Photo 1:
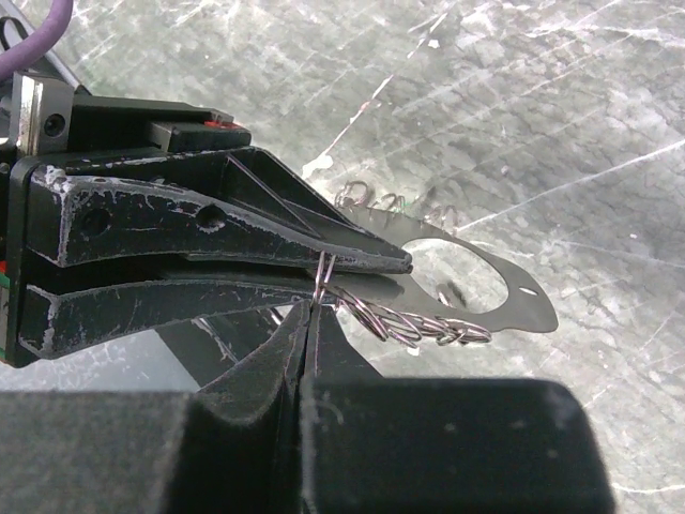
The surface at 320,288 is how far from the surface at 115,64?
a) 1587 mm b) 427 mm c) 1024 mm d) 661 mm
b
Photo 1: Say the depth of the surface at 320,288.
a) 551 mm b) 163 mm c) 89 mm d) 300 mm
b
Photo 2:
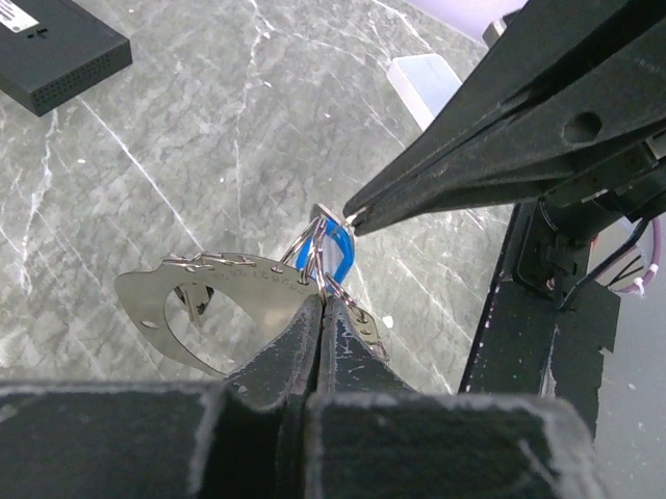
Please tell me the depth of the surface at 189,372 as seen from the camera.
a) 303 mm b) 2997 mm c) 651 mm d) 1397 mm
a
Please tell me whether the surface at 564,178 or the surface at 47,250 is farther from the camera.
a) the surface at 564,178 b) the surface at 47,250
b
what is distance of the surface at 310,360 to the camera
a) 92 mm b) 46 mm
a
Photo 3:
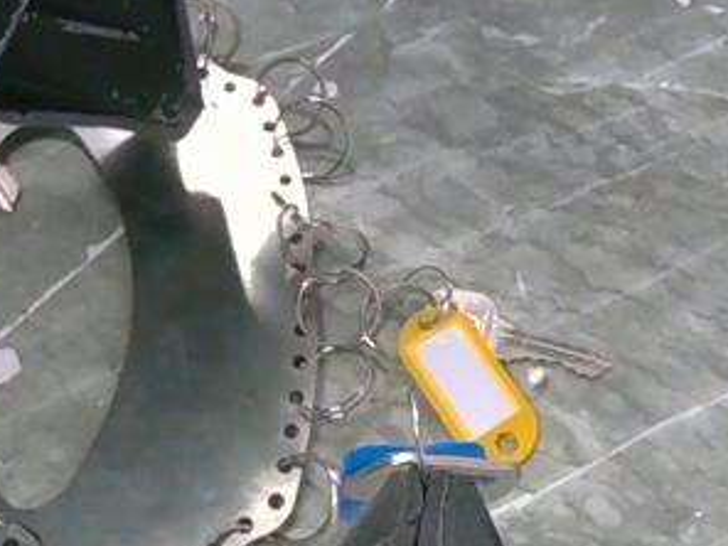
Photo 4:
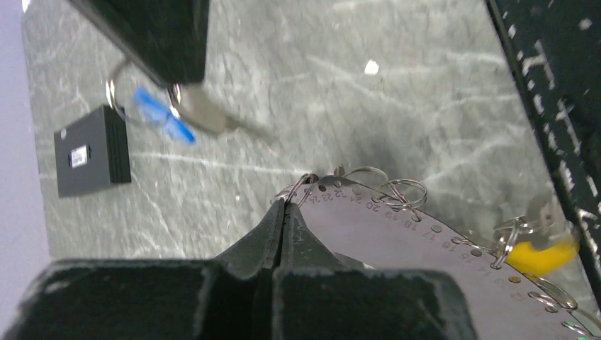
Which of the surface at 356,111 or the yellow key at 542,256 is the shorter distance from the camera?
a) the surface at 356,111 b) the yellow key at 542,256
b
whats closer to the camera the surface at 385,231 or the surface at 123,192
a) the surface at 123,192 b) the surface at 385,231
b
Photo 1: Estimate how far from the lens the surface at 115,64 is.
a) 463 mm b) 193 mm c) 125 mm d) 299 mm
a
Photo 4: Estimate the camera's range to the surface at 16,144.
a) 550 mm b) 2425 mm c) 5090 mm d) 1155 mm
a
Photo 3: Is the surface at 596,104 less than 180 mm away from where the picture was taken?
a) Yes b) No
b
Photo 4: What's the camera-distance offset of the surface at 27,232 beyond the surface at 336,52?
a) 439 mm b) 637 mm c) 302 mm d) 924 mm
c
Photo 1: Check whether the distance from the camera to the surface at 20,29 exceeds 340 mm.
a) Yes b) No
a
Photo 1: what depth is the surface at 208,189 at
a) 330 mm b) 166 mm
b
